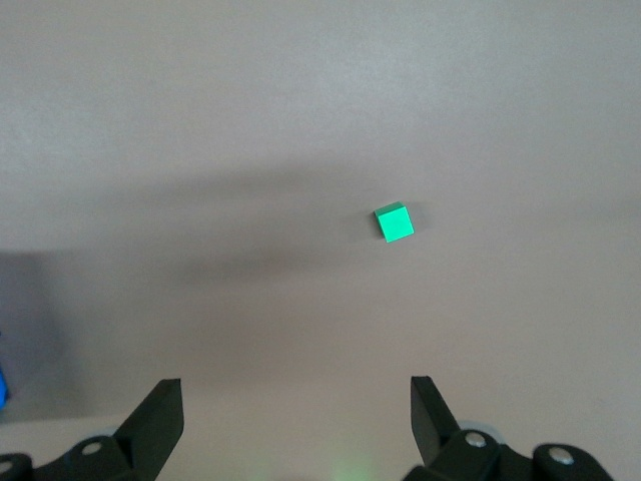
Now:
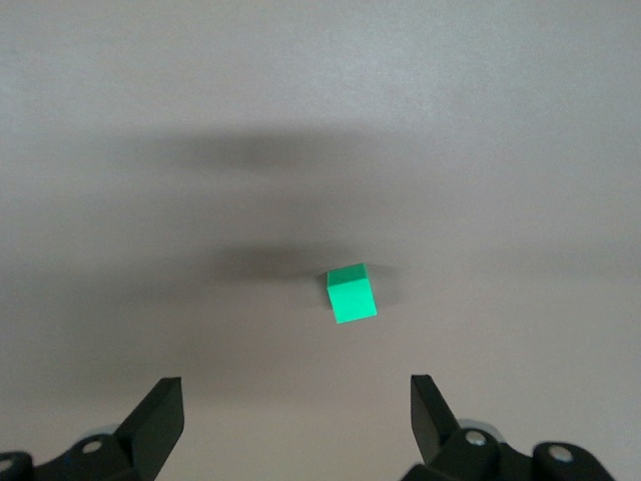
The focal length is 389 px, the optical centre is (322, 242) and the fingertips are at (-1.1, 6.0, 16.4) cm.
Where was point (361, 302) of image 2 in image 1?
[402, 224]
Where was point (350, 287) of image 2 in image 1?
[391, 215]
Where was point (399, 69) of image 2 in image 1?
[410, 62]
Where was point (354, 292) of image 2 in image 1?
[397, 218]
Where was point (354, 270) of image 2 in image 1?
[393, 205]
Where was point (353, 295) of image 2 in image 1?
[396, 220]
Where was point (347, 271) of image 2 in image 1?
[388, 207]
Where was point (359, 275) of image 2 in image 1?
[398, 206]
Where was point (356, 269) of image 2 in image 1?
[395, 204]
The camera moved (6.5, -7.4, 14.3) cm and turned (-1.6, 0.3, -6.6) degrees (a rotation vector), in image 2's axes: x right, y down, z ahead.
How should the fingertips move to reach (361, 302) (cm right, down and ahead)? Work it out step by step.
Same point in image 1: (402, 224)
Lens distortion: small
Corrected for the turn = (402, 224) rotated by (1.6, -0.3, 6.6) degrees = (402, 222)
Shift in y = 222 - 302 = -80 px
Pixels from centre = 222 - 242 = -20 px
Depth = (focal length * move down - pixels from centre * move ahead) / shift = (389 * (-7.4) - (-20) * 14.3) / (-80) = (-2878.6 - (-286)) / (-80) = -2592.6 / (-80) = 32.4 cm
Right of the camera = (x - centre x) * depth / focal length = (361 - 322) * 32.4 / 389 = 3.2 cm
Down from the camera = (y - centre y) * depth / focal length = (302 - 242) * 32.4 / 389 = 5.0 cm
From the fingertips = (right, down, depth) - fingertips = (3.2, 5.0, 32.4) - (-1.1, 6.0, 16.4) = (4.3, -1.0, 16.0) cm
Is that point where the fingertips would close? no
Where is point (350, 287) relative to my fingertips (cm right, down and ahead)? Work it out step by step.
Same point in image 1: (391, 215)
Lens distortion: small
Corrected for the turn = (391, 215) rotated by (1.6, -0.3, 6.6) degrees = (392, 212)
Shift in y = 212 - 287 = -75 px
Pixels from centre = 212 - 242 = -30 px
Depth = (focal length * move down - pixels from centre * move ahead) / shift = (389 * (-7.4) - (-30) * 14.3) / (-75) = (-2878.6 - (-429)) / (-75) = -2449.6 / (-75) = 32.7 cm
Right of the camera = (x - centre x) * depth / focal length = (350 - 322) * 32.7 / 389 = 2.4 cm
Down from the camera = (y - centre y) * depth / focal length = (287 - 242) * 32.7 / 389 = 3.8 cm
From the fingertips = (right, down, depth) - fingertips = (2.4, 3.8, 32.7) - (-1.1, 6.0, 16.4) = (3.5, -2.2, 16.3) cm
Is that point where the fingertips would close? no
